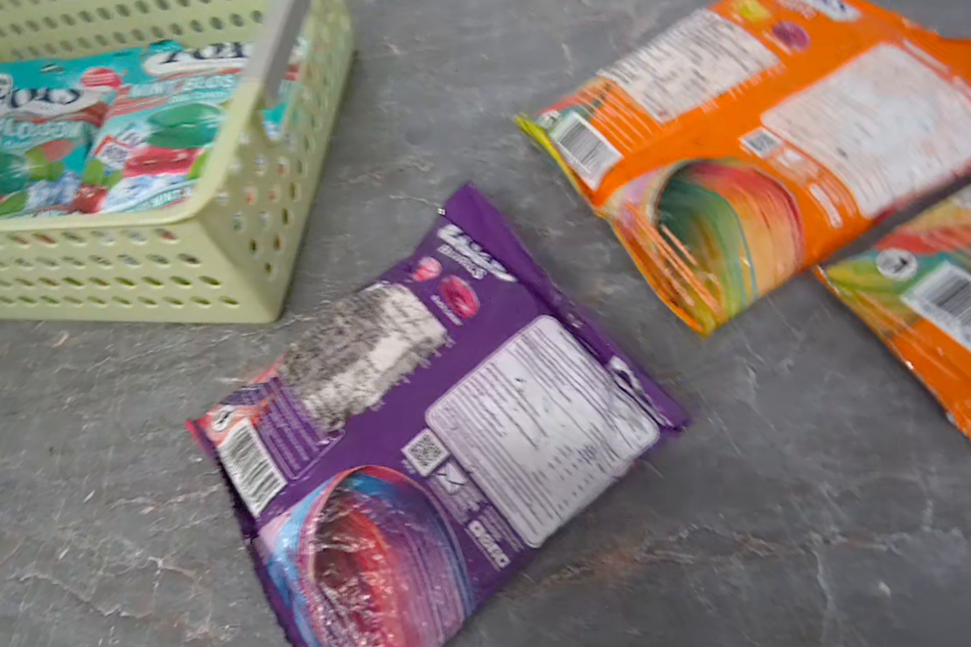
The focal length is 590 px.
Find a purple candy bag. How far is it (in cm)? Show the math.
Location: (447, 416)
Opposite edges: (265, 590), (572, 303)
Apparent span = sqrt((572 - 265)^2 + (590 - 303)^2) = 420 px
Actual span: about 15.6 cm
Distance from the camera = focal length * actual span / apparent span = 590 * 15.6 / 420 = 21.9 cm
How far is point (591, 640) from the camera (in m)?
0.197
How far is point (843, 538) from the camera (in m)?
0.192
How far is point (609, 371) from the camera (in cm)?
22.1
